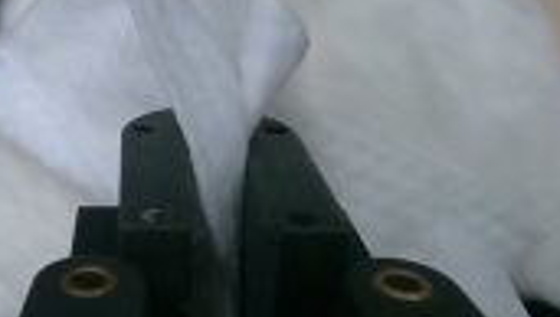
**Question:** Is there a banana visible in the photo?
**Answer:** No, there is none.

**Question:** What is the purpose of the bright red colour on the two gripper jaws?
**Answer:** The gripper jaws are not bright red; they are black or very dark.

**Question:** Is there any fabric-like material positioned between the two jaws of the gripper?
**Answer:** Yes, a pale, fabric-like material is positioned between the jaws.

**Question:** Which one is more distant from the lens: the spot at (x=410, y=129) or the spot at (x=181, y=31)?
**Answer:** the spot at (x=410, y=129)

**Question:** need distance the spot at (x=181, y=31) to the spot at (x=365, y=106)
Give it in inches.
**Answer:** 1.3 in

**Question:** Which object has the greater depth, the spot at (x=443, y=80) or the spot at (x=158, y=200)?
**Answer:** the spot at (x=443, y=80)

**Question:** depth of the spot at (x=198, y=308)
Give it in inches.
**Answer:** 3.3 in

